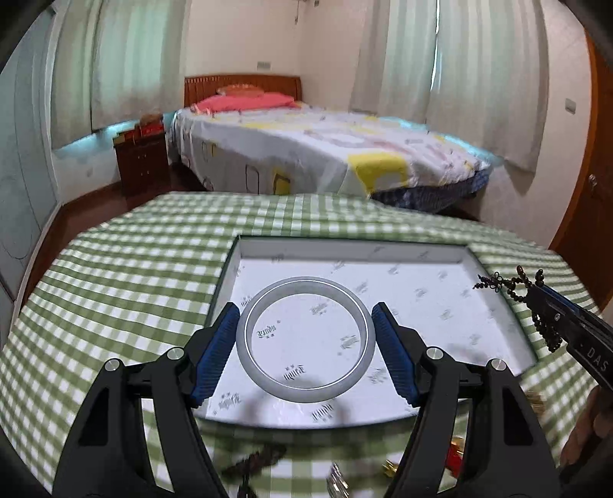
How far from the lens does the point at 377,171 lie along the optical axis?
51.5cm

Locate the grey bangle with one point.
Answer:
(305, 339)

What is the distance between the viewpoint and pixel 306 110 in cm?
175.8

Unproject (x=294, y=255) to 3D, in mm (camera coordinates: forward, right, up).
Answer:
(293, -15, -10)

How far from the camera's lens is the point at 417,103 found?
54.66 inches

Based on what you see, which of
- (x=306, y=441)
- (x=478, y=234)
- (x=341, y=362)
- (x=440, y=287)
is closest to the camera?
(x=306, y=441)

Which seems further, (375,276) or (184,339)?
(375,276)

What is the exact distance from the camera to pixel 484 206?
53.18 inches

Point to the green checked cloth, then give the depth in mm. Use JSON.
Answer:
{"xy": [134, 261], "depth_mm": 270}

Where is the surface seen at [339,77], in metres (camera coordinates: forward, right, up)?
(1.929, 0.326, 1.716)

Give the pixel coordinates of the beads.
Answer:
(540, 326)

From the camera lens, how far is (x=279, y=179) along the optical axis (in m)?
0.655

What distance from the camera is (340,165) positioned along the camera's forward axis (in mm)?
478

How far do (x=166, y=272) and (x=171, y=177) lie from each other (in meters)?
2.015

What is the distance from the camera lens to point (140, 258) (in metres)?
0.275

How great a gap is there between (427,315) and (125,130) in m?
2.166

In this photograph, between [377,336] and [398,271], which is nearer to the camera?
[377,336]

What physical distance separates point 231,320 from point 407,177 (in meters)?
0.617

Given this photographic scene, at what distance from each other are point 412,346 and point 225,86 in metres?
2.555

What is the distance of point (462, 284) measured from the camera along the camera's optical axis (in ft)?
0.904

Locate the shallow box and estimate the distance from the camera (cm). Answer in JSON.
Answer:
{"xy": [345, 248], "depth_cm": 29.2}
